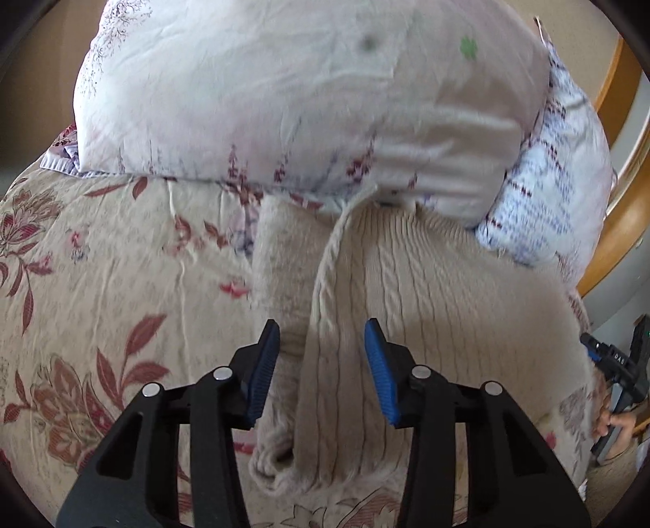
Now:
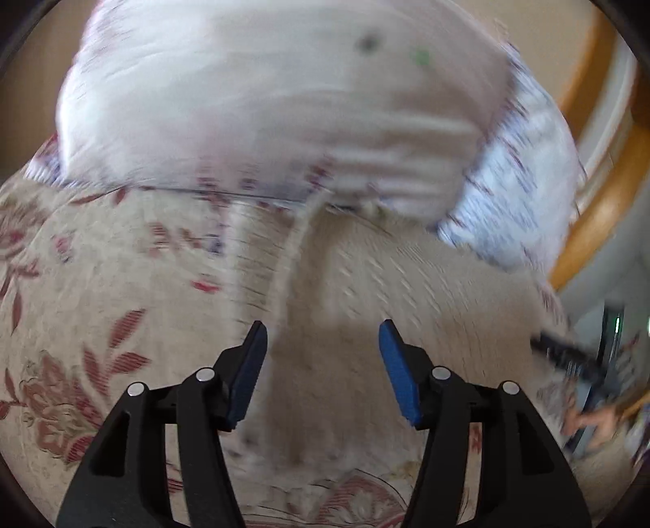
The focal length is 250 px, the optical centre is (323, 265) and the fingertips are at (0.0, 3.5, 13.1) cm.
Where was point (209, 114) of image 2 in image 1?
[237, 101]
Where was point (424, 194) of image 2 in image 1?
[465, 194]
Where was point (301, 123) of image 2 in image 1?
[340, 111]
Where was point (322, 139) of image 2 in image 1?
[363, 129]
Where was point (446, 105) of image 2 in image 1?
[491, 100]
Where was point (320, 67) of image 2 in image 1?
[362, 51]
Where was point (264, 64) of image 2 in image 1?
[299, 46]
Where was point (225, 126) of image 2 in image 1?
[254, 114]
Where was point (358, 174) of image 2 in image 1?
[399, 170]
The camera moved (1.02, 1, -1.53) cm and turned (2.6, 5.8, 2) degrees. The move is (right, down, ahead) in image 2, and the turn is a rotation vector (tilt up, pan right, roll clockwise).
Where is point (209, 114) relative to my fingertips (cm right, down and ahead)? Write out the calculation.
In image 1: (237, 101)
Lens distortion: too large to triangulate
Estimated depth ≈ 14.5 cm
Right of the camera ≈ -8.4 cm
Down from the camera ≈ -11.1 cm
From the fingertips = (right, down, depth) - fingertips = (-8.4, -11.1, 14.5) - (0.0, 3.5, 13.1) = (-8.4, -14.6, 1.4) cm
Is that point where the fingertips would close? no
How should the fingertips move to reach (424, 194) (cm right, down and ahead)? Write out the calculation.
In image 1: (465, 194)
Lens distortion: too large to triangulate
Estimated depth ≈ 26.9 cm
Right of the camera ≈ 11.9 cm
Down from the camera ≈ -8.3 cm
From the fingertips = (right, down, depth) - fingertips = (11.9, -8.3, 26.9) - (0.0, 3.5, 13.1) = (11.9, -11.8, 13.8) cm
Is that point where the fingertips would close? no
